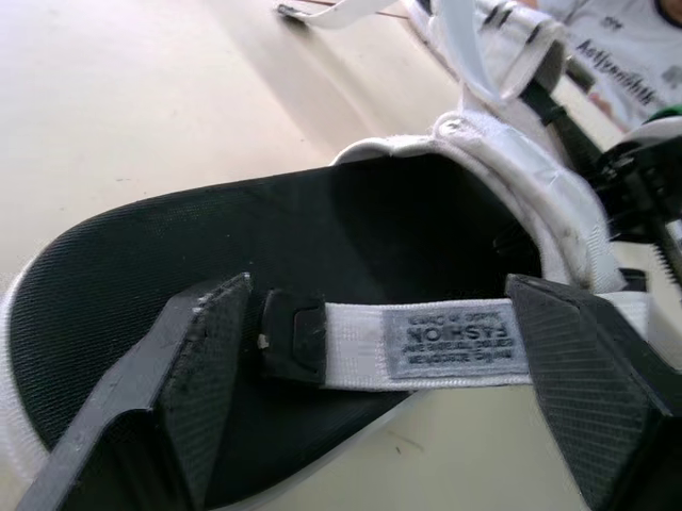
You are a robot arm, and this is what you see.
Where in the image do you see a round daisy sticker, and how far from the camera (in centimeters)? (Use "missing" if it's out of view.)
missing

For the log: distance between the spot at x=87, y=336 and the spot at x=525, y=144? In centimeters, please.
12.9

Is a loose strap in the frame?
yes

